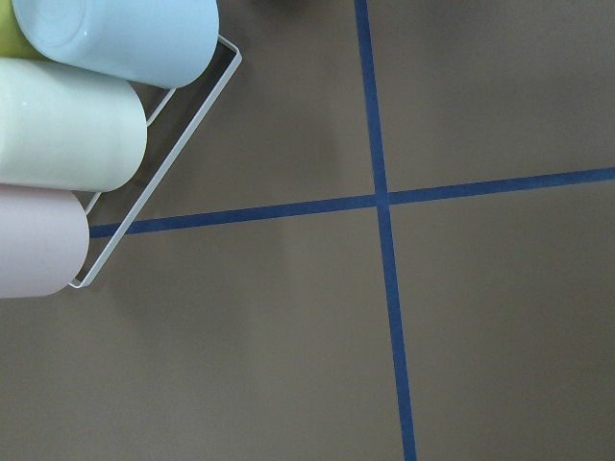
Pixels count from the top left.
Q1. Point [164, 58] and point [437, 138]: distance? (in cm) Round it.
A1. Roughly 21 cm

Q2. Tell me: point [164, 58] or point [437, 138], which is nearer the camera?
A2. Point [164, 58]

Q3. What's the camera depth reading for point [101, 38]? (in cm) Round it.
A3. Roughly 21 cm

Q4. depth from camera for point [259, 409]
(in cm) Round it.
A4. Roughly 36 cm

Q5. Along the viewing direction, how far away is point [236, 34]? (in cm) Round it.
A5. Roughly 35 cm

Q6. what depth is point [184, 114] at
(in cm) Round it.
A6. Roughly 35 cm

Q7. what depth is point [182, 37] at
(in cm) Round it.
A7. Roughly 24 cm

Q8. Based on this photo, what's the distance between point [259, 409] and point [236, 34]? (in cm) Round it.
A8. Roughly 30 cm

